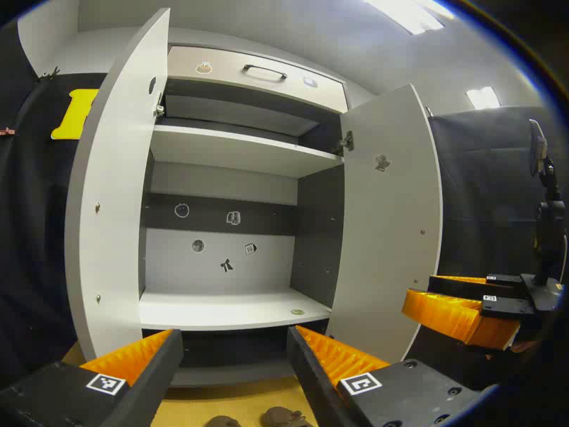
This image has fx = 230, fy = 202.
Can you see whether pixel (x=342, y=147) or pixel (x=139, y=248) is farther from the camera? pixel (x=342, y=147)
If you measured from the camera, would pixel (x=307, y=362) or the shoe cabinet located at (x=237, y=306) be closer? pixel (x=307, y=362)
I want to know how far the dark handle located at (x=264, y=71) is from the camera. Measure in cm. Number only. 50.5
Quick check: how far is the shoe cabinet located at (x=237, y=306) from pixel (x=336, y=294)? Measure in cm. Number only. 26.4
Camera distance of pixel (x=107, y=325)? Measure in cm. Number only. 15.9
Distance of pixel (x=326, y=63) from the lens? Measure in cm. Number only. 162.8
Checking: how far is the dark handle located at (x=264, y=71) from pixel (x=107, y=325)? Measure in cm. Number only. 68.8
